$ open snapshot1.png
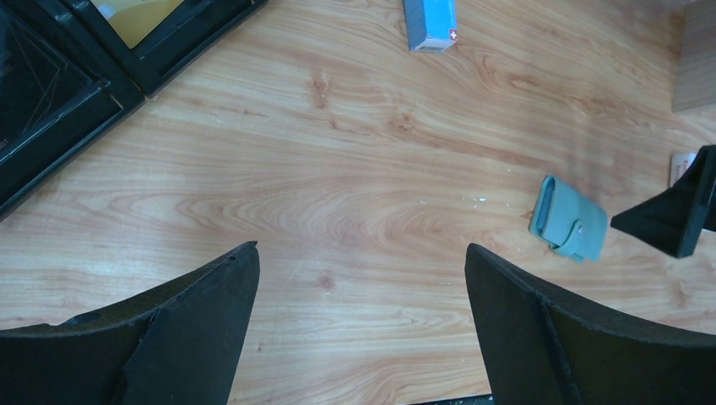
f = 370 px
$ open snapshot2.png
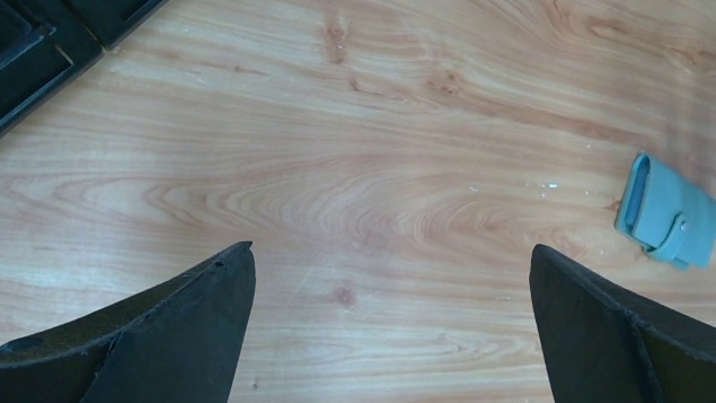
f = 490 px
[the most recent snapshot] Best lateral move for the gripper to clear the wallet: left.
